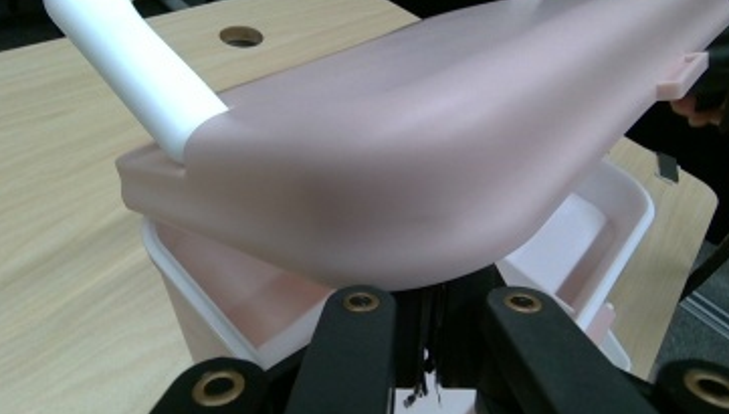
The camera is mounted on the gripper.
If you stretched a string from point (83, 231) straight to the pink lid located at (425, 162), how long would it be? 31.4 centimeters.
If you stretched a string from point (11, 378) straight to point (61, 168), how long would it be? 16.4 centimeters.
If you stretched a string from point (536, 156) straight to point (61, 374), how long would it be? 27.9 centimeters.
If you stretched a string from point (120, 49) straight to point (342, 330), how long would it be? 10.6 centimeters.
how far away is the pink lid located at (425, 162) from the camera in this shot 7.4 centimeters.
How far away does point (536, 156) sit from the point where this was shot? 9.0 centimeters.
